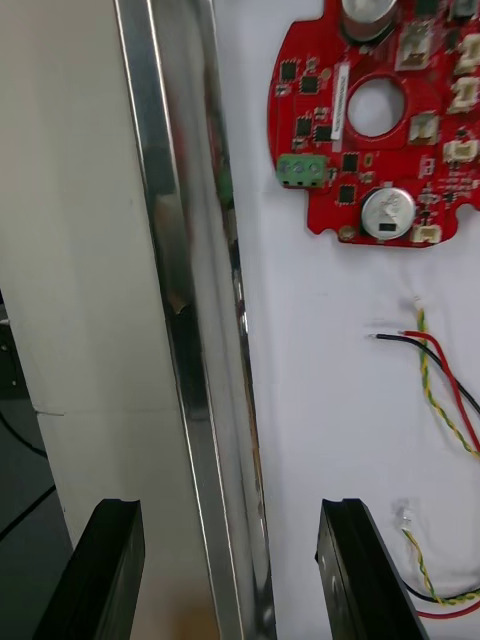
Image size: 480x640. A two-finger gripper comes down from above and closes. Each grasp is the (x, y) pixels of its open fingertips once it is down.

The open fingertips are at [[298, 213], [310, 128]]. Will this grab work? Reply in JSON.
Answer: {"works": true}

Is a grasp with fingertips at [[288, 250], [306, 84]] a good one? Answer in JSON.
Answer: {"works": true}

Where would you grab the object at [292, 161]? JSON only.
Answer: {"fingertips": [[286, 241], [317, 93]]}

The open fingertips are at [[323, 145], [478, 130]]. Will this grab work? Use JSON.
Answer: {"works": false, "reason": "misses"}

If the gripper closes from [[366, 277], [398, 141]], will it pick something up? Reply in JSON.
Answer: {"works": true}

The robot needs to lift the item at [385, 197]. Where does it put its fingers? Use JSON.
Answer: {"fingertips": [[362, 265], [411, 156]]}

